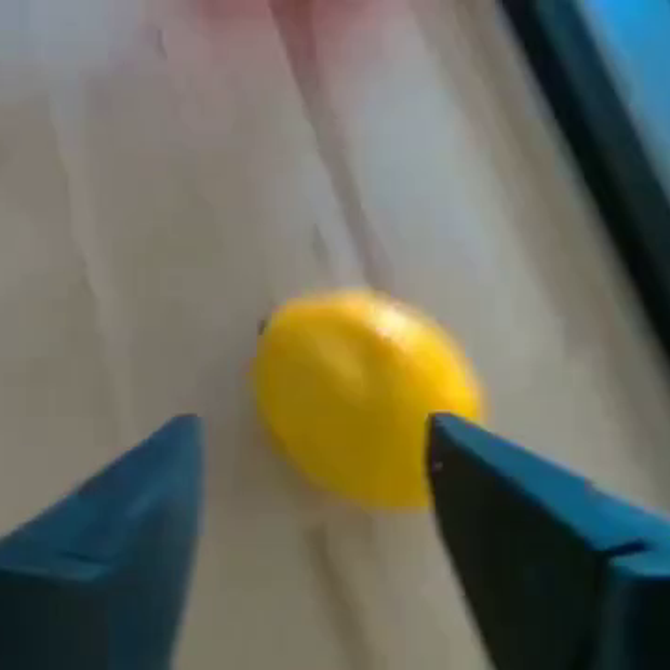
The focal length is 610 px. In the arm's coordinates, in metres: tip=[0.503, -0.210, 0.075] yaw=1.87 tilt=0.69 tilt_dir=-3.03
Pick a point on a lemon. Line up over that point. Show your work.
Lemon: pixel (367, 395)
Spot straight below the gripper: (267, 477)
Gap right in the image: about 0.020 m
Gap up in the image: about 0.018 m
Image right, in the arm's axes = (cos(yaw), sin(yaw)) = (cos(1.87), sin(1.87)) = (-0.295, 0.956)
Image up, in the arm's axes = (-sin(yaw), cos(yaw)) = (-0.956, -0.295)
Move = gap right * image right + gap up * image up = 0.020 * (-0.295, 0.956) + 0.018 * (-0.956, -0.295) = (-0.023, 0.014) m
Target = tip + move = (0.503, -0.210) + (-0.023, 0.014) = (0.480, -0.196) m
Distance to move = sqrt((-0.023)^2 + 0.014^2) = 0.027 m
Already lined up (within 0.02 m)? 0.027 >= 0.02, so no
